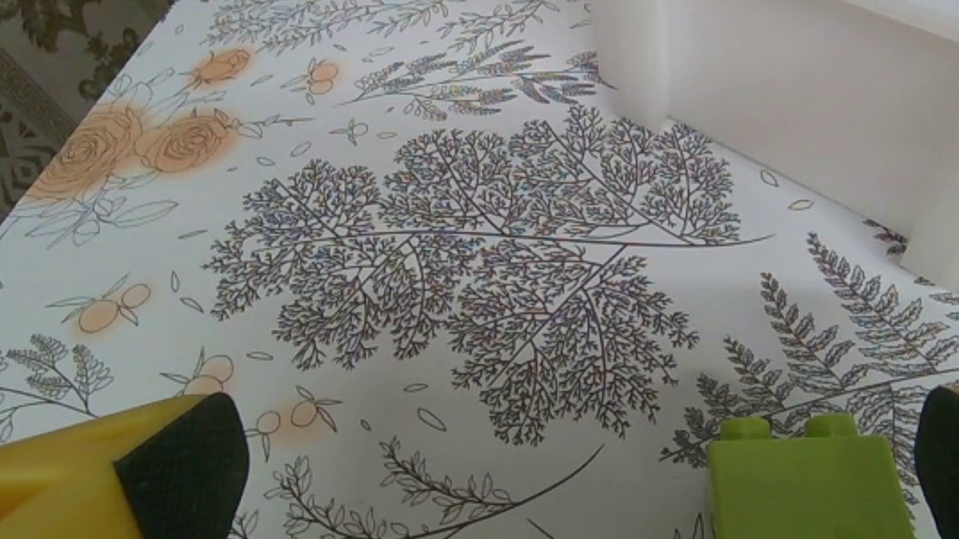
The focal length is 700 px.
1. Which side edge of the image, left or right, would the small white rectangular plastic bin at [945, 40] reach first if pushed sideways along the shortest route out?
Right.
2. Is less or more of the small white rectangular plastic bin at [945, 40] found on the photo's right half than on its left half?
More.
